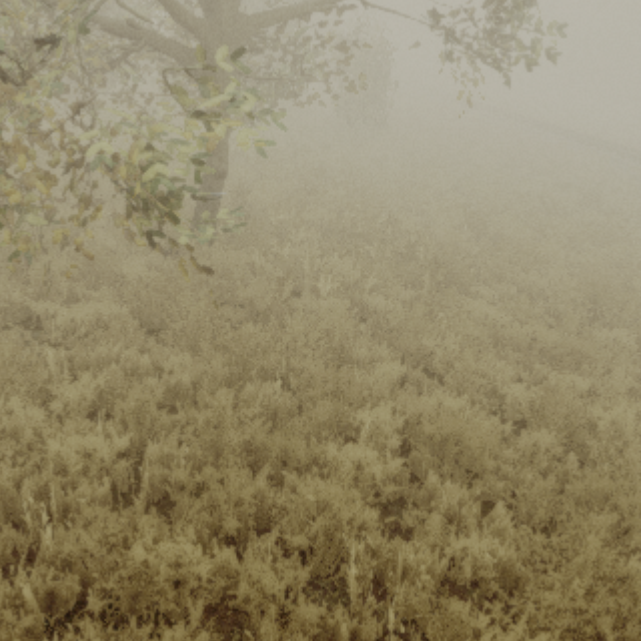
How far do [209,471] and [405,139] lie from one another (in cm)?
1944

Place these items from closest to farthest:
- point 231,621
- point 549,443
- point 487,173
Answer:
point 231,621 < point 549,443 < point 487,173

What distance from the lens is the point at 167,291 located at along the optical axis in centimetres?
755

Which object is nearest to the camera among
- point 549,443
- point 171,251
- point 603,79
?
point 549,443

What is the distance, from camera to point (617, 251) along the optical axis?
40.8 ft

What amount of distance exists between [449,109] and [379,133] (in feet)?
56.1

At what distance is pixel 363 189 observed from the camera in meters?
14.3

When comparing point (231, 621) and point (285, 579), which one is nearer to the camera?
point (285, 579)

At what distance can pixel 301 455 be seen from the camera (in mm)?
5216

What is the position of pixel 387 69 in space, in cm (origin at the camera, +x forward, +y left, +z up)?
(2349, -256, 964)

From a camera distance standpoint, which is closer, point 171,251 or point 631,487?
point 631,487

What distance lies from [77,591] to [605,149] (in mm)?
29522

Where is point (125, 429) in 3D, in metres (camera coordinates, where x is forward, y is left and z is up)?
(5.97, 1.76, -0.95)

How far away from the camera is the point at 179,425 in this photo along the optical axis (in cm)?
566

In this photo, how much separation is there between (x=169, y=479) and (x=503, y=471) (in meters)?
3.01

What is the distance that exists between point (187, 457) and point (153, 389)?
116 cm

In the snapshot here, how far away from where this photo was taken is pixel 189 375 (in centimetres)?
636

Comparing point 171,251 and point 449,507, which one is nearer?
point 449,507

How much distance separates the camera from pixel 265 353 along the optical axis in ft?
21.5

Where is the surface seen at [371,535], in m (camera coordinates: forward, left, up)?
(4.52, -0.35, -1.43)

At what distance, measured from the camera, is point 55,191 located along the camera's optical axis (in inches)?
469

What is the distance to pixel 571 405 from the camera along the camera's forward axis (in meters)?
6.94

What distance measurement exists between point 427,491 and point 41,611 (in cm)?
302
